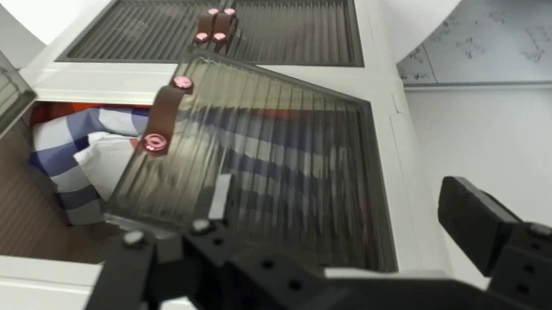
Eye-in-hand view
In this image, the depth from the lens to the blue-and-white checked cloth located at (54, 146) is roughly 457 mm.
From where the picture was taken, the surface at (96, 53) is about 476 mm away.
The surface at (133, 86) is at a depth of 417 mm.
